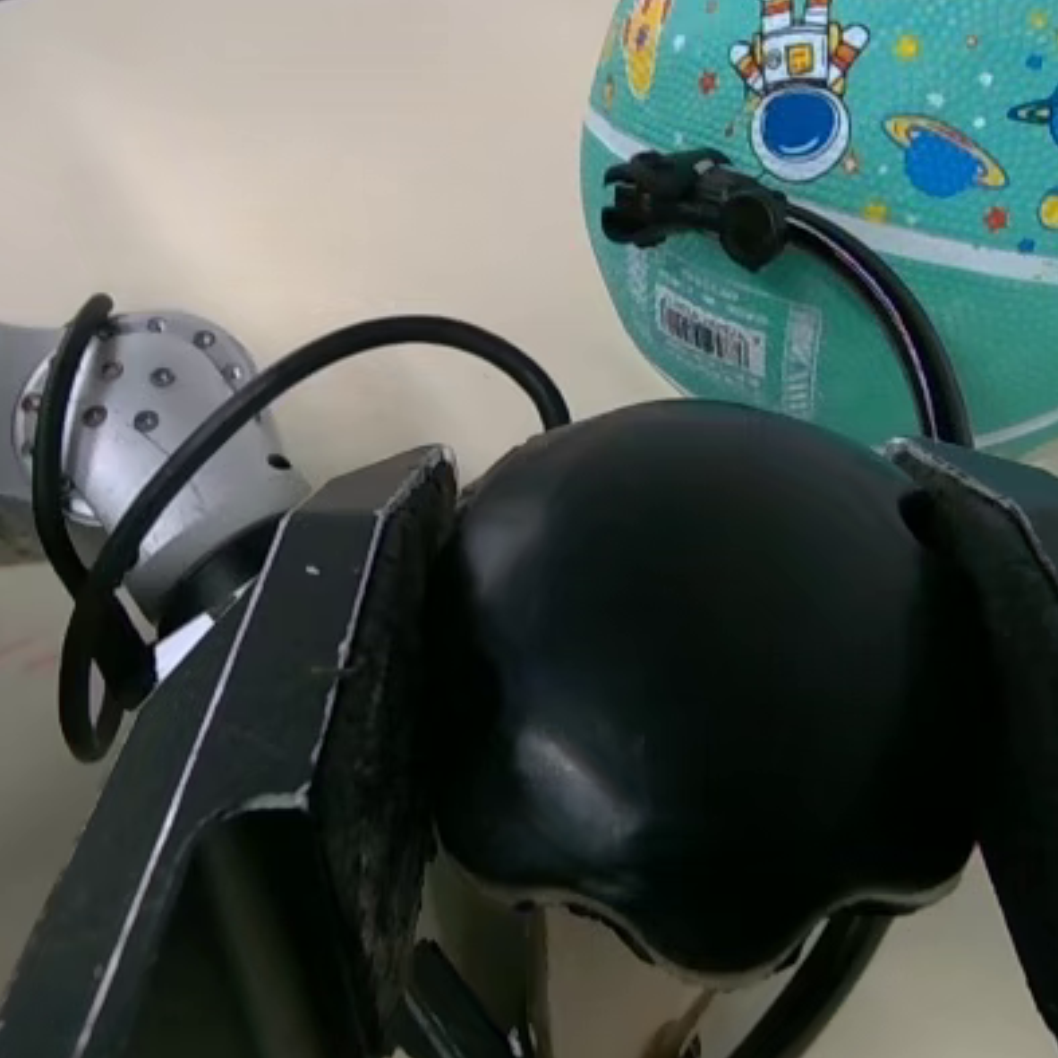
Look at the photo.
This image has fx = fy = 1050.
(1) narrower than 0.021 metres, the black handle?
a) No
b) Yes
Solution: a
